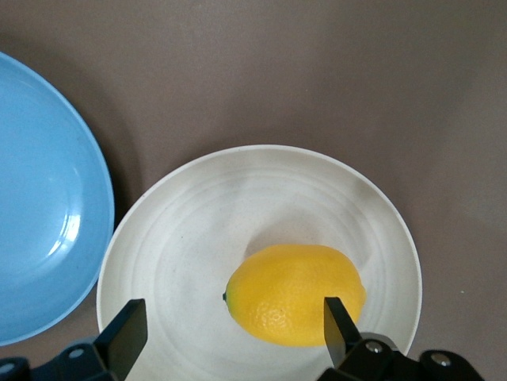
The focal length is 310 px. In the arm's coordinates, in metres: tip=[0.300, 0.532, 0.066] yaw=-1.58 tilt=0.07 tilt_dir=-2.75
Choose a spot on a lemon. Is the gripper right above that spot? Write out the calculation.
Lemon: pixel (275, 294)
Spot straight below the gripper: (235, 289)
Gap right in the image ≈ 0.022 m
Gap up in the image ≈ 0.002 m
Image right, in the arm's axes = (cos(yaw), sin(yaw)) = (cos(-1.58), sin(-1.58)) = (-0.009, -1.000)
Image up, in the arm's axes = (-sin(yaw), cos(yaw)) = (1.000, -0.009)
Move = gap right × image right + gap up × image up = 0.022 × (-0.009, -1.000) + 0.002 × (1.000, -0.009) = (0.002, -0.022) m
Target = tip + move = (0.300, 0.532) + (0.002, -0.022) = (0.302, 0.510) m
Distance to move = √(0.002² + (-0.022)²) = 0.022 m
Lined up (within 0.02 m)? 0.022 ≥ 0.02, so no
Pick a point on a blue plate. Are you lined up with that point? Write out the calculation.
Blue plate: pixel (57, 209)
Spot straight below the gripper: (235, 289)
Gap right in the image ≈ -0.122 m
Gap up in the image ≈ 0.041 m
Image right, in the arm's axes = (cos(yaw), sin(yaw)) = (cos(-1.58), sin(-1.58)) = (-0.009, -1.000)
Image up, in the arm's axes = (-sin(yaw), cos(yaw)) = (1.000, -0.009)
Move = gap right × image right + gap up × image up = -0.122 × (-0.009, -1.000) + 0.041 × (1.000, -0.009) = (0.042, 0.122) m
Target = tip + move = (0.300, 0.532) + (0.042, 0.122) = (0.342, 0.654) m
Distance to move = √(0.042² + 0.122²) = 0.129 m
Lined up (within 0.02 m)? 0.129 ≥ 0.02, so no
